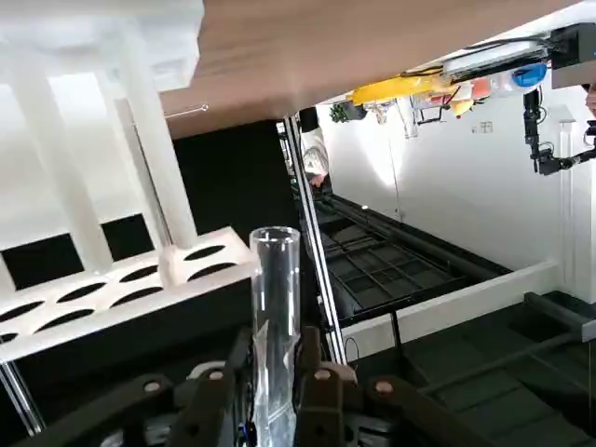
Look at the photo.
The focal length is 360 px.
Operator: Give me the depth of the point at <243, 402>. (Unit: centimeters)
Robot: 12.0 centimeters
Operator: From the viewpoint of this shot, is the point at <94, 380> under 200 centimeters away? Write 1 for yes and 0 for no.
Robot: 1
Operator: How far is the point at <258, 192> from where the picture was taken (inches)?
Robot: 51.7 inches
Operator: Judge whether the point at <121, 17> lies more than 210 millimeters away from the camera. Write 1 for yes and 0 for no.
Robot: 0
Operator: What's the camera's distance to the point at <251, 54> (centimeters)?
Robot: 19.7 centimeters
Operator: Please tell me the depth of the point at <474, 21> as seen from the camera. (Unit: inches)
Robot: 9.8 inches
